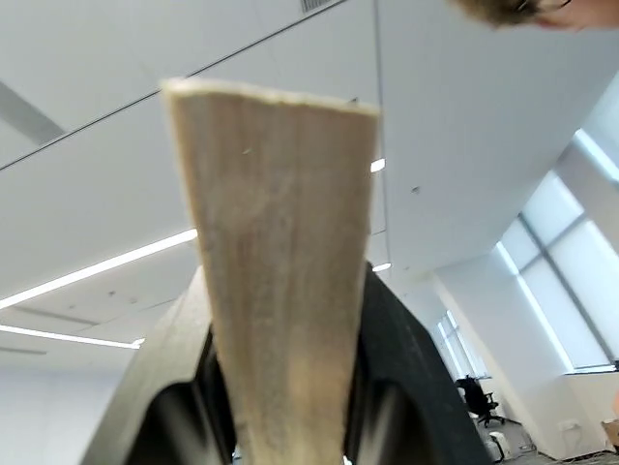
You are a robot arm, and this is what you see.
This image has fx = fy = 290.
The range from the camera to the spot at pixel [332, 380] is 6 centimetres.
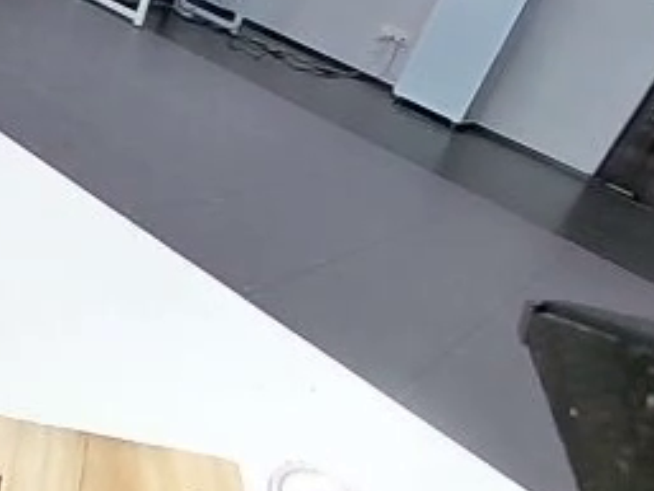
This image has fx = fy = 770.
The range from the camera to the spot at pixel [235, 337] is 49 centimetres.
